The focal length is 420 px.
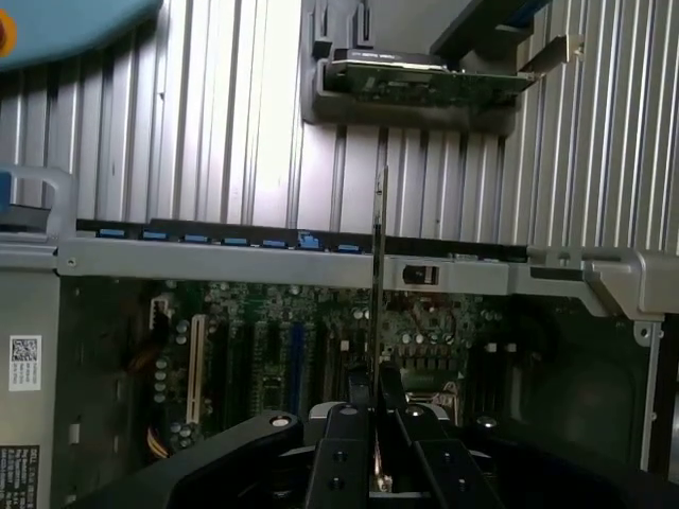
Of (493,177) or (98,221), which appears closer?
(98,221)

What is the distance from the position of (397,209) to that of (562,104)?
202mm

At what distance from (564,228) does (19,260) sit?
437 mm

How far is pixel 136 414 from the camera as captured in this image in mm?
322

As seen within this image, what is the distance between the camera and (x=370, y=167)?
383mm

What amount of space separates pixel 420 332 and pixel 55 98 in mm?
362

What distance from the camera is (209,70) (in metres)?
0.350

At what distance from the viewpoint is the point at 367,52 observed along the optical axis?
302 millimetres

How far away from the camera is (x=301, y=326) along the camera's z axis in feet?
1.172

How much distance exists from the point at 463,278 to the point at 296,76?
0.243m

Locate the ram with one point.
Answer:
(379, 265)

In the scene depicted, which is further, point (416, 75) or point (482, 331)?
point (482, 331)

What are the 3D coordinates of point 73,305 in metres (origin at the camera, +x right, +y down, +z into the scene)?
(-0.132, 0.023, 0.207)

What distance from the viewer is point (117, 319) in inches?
10.69

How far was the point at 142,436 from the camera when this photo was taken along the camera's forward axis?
331 mm

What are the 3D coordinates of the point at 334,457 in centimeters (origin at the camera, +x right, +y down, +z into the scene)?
(-0.1, 4.1, 8.7)

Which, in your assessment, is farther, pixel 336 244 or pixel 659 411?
pixel 336 244

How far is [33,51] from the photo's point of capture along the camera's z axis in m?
0.294
